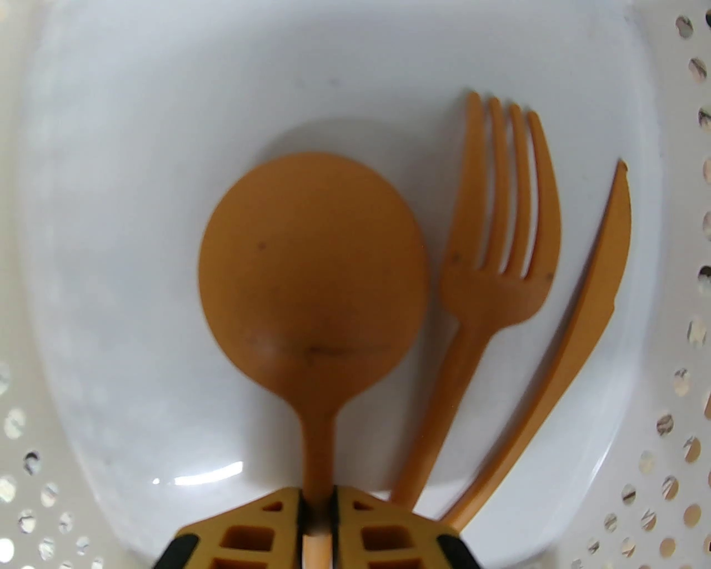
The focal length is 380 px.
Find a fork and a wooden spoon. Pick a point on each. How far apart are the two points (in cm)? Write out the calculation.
Fork: at (487, 299), depth ≈ 7.3 cm
Wooden spoon: at (314, 279), depth ≈ 6.5 cm
Offset across the image ≈ 3.6 cm
Depth offset = 7.3 - 6.5 = 0.8 cm
Distance = √(offset across the image² + depth offset²) = √(3.6² + 0.8²) = 3.7 cm
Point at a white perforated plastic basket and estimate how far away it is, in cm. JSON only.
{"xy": [134, 109], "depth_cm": 6.9}
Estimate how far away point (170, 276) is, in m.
0.080
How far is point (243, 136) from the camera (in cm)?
7.1
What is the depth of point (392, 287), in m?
0.066
